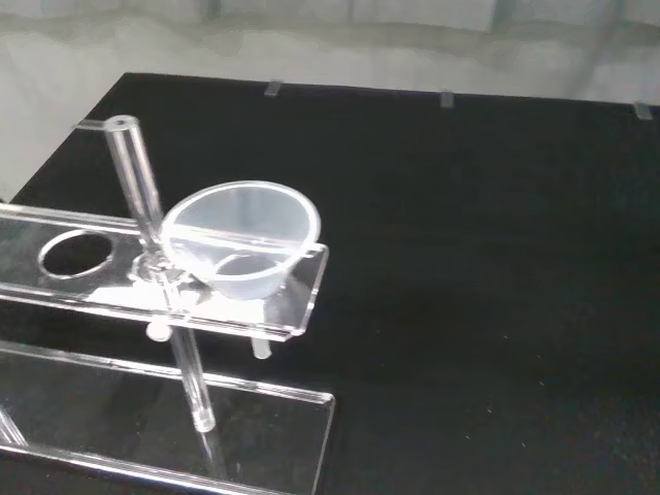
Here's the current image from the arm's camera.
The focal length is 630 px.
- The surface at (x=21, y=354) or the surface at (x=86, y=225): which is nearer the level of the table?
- the surface at (x=21, y=354)
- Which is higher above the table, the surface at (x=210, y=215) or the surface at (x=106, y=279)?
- the surface at (x=210, y=215)
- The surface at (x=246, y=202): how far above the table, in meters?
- 0.216 meters
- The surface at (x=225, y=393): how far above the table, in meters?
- 0.000 meters
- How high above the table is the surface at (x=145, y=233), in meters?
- 0.208 meters
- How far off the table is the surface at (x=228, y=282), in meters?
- 0.214 meters
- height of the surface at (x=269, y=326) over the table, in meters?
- 0.185 meters
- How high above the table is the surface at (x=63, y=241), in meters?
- 0.176 meters
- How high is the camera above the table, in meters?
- 0.447 meters
